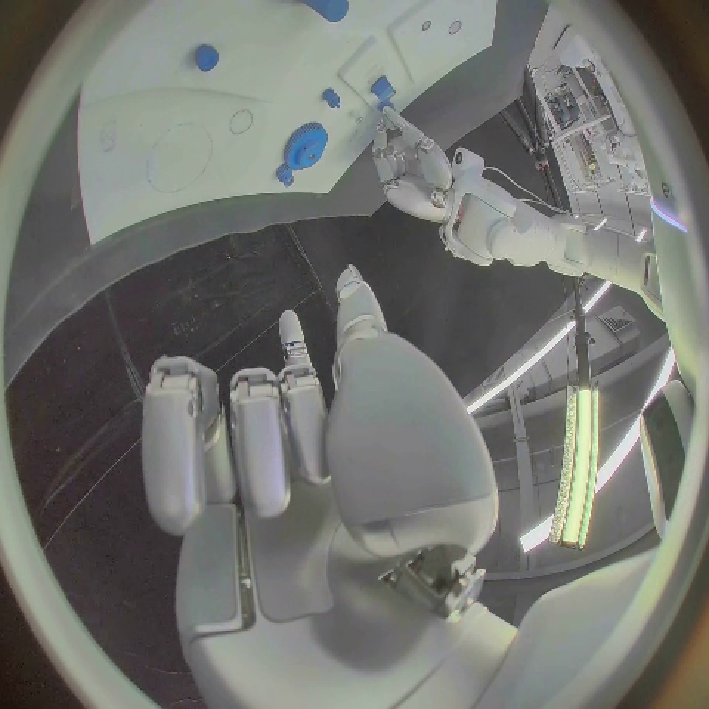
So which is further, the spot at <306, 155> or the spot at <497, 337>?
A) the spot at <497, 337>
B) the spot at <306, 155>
A
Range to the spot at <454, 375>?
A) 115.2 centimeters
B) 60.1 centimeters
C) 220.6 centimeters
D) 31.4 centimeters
A
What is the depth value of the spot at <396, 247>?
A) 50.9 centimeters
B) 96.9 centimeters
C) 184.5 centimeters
B
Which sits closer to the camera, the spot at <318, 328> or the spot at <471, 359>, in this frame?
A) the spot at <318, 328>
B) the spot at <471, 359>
A
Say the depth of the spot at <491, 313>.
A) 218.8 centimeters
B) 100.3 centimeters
B
